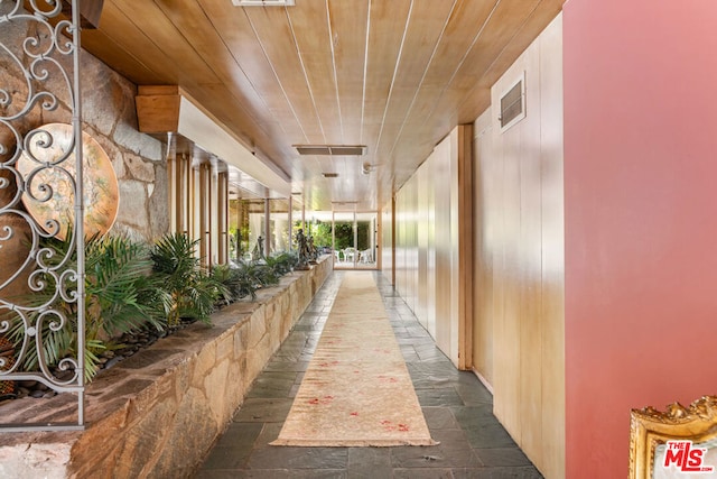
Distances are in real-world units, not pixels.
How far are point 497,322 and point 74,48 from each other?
2.63 meters

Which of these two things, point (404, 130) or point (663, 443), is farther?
point (404, 130)

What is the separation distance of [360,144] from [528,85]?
2.20 metres

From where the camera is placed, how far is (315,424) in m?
2.50

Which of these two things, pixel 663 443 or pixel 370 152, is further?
pixel 370 152

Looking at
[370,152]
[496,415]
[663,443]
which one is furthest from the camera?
[370,152]

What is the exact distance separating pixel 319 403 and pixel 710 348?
2363 millimetres

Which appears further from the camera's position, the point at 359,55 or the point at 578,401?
the point at 359,55

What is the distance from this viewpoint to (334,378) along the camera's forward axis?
130 inches

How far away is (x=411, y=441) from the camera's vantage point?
7.58ft

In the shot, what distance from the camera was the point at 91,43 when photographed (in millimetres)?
1918

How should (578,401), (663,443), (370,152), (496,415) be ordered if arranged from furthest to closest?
(370,152) > (496,415) > (578,401) > (663,443)

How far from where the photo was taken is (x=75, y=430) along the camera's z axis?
121cm

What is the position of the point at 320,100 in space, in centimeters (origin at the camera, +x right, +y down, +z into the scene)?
(-28, -102, 276)

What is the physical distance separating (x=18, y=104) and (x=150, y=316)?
110 centimetres

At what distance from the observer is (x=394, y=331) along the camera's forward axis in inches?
198

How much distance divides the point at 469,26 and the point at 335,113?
4.76ft

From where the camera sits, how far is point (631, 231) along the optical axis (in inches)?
51.5

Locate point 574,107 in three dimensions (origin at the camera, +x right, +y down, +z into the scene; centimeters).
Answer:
(95, -58, 164)

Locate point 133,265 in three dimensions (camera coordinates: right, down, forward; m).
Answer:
(-1.11, 0.13, 1.86)

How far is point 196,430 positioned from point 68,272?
3.98 ft

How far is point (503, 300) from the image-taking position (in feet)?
8.19

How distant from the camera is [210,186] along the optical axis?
12.9 ft
